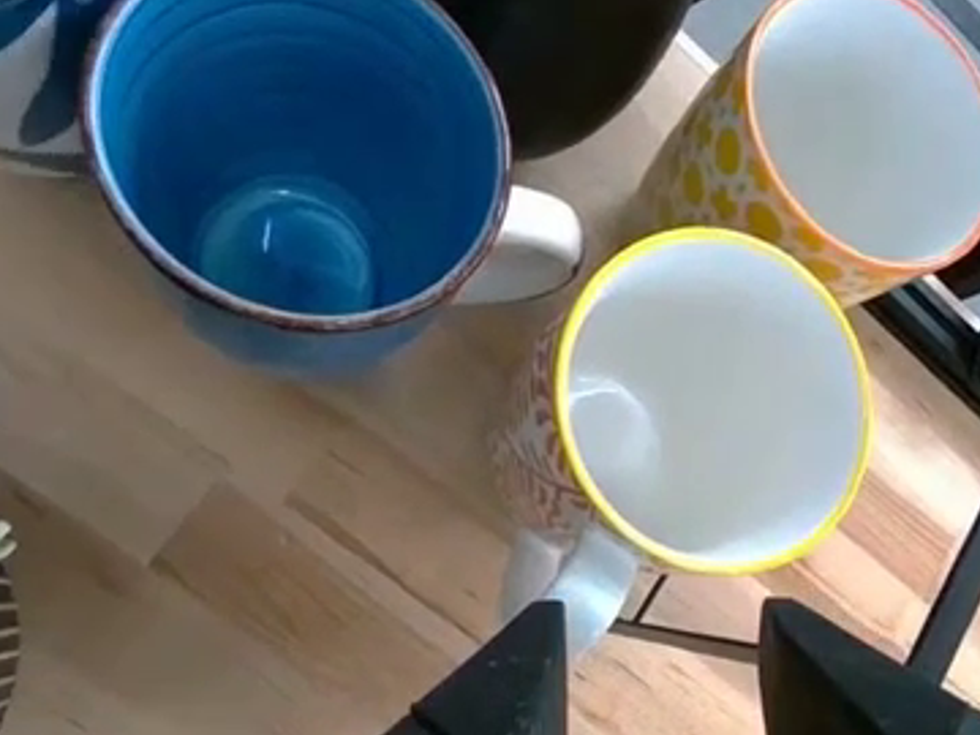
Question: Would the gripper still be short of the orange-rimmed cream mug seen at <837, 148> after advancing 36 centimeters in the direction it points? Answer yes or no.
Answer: no

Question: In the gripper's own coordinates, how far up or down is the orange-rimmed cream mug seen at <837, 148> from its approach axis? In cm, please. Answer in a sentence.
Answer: The up/down move of the end effector in its own frame that lines it up with the orange-rimmed cream mug seen at <837, 148> is 5.8 centimeters up.

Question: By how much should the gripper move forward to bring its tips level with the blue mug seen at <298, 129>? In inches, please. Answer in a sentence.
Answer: The blue mug seen at <298, 129> lies ahead of the gripper tips, along the gripper axis, by 6.7 inches.

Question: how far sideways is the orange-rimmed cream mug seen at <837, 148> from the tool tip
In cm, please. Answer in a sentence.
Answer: Compared with the fingertips, the orange-rimmed cream mug seen at <837, 148> sits off to the side by 6.3 centimeters to the right.

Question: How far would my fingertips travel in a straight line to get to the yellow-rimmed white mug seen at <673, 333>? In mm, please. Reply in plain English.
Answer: Straight-line range from the fingertips to the yellow-rimmed white mug seen at <673, 333>: 144 millimeters.

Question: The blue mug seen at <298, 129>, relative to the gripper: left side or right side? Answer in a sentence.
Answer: To center on the blue mug seen at <298, 129>, the arm must translate left.

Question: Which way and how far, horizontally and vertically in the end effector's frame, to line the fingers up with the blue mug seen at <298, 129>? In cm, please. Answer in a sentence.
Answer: To center the blue mug seen at <298, 129> on the tool axis, the gripper moves 9.2 centimeters to the left and 6.3 centimeters up.

